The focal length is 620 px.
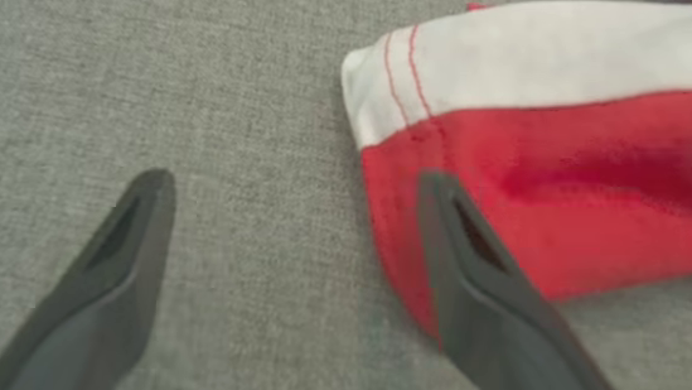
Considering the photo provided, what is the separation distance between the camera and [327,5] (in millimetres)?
159

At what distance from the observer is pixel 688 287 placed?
141 millimetres

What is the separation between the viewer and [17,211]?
4.44 inches

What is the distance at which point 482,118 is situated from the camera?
0.406 ft

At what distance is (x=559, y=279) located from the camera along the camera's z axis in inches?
4.67

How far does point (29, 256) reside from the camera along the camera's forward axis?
10.9cm

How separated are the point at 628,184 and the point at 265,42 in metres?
0.084

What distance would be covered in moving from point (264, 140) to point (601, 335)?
0.260 ft

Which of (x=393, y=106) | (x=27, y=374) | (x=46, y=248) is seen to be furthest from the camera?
(x=393, y=106)

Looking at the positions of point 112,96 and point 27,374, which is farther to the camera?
point 112,96

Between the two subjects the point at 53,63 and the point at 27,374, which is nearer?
the point at 27,374

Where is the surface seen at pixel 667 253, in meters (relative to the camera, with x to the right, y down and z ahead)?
(0.059, 0.011, 0.121)

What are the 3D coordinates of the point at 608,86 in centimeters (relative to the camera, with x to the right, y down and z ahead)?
(4.9, -2.1, 12.1)

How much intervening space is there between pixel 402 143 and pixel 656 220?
4.9cm

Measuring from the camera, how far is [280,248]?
12.3 centimetres

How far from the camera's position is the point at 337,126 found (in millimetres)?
140

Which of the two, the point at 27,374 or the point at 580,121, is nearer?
the point at 27,374

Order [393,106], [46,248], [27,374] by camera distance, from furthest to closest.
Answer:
[393,106] → [46,248] → [27,374]

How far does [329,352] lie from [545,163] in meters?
0.054

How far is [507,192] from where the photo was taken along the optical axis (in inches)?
4.91

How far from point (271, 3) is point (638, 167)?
92mm

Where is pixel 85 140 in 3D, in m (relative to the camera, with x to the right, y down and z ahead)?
(-0.054, -0.011, 0.123)

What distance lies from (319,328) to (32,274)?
0.054 meters
